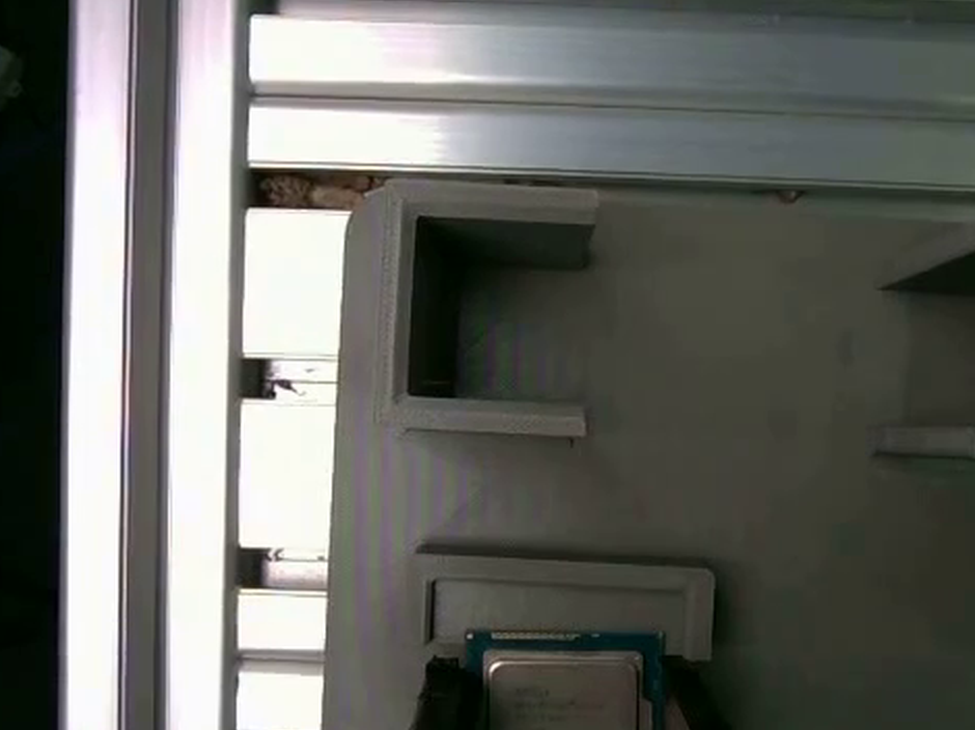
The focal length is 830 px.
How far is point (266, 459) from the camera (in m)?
0.174
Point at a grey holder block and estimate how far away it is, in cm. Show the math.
Location: (465, 590)
Opposite edges: (419, 596), (711, 614)
Size in the image = sqrt((711 - 419)^2 + (614 - 596)^2) = 293 px
Real size ≈ 5.5 cm
Distance = focal length * real size / size in the image = 830 * 5.5 / 293 = 15.6 cm
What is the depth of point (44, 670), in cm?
100.8
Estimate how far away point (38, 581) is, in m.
1.002
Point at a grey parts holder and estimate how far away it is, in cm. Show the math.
Location: (438, 237)
Opposite edges: (462, 430), (474, 186)
Size in the image = sqrt((474 - 462)^2 + (430 - 186)^2) = 244 px
Real size ≈ 3.9 cm
Distance = focal length * real size / size in the image = 830 * 3.9 / 244 = 13.3 cm
